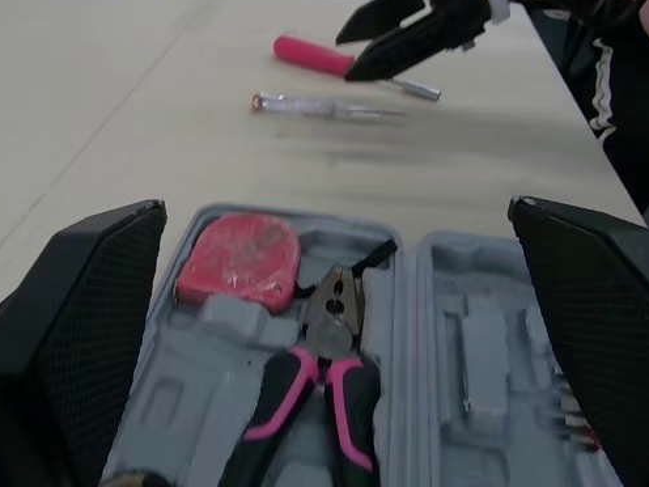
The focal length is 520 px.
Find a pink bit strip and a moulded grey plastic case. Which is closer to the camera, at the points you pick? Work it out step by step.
Pink bit strip: pixel (308, 372), depth ≈ 23.1 cm
Moulded grey plastic case: pixel (456, 337), depth ≈ 25.5 cm
Comparison: 23.1 < 25.5
Answer: pink bit strip
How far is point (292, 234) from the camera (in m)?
0.306
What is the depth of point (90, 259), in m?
0.069
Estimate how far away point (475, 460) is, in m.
0.208
